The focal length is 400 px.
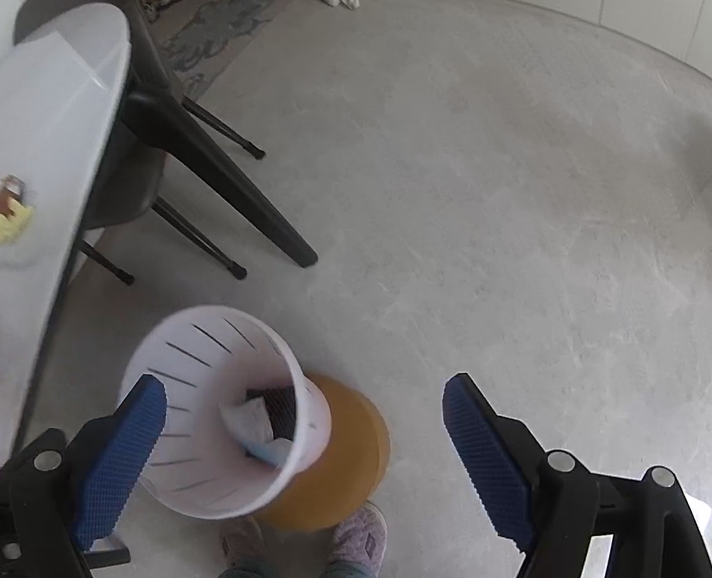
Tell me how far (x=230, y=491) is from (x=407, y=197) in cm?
83.2

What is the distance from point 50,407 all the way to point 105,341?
0.359 metres

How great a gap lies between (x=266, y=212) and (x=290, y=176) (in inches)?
16.09

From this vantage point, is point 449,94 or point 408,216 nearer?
point 408,216

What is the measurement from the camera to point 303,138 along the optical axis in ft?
3.907

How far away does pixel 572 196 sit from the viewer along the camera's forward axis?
0.948 m

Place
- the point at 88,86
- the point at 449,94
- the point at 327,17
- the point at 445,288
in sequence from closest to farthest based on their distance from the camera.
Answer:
the point at 88,86 → the point at 445,288 → the point at 449,94 → the point at 327,17

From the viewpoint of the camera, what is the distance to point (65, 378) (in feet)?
3.476

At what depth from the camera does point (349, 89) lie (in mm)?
1230

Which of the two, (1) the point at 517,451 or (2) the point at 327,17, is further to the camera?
(2) the point at 327,17

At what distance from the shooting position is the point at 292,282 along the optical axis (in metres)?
1.022

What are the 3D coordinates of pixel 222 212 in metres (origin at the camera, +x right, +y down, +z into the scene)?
(-0.402, -0.232, 1.151)

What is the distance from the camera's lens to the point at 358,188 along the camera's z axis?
108.5 cm

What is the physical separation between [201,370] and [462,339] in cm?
58.0

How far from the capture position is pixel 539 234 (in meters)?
0.934

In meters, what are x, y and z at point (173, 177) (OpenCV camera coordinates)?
(-0.632, -0.390, 1.255)

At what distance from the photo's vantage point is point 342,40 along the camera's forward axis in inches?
52.76

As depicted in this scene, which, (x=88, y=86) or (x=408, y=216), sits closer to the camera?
(x=88, y=86)

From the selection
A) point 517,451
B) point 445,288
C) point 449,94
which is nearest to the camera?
point 517,451

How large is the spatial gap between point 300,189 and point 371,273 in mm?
342

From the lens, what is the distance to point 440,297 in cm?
93.4

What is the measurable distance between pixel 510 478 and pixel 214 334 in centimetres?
48.5

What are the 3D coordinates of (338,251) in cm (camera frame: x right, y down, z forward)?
(-4.6, -9.8, 102.9)
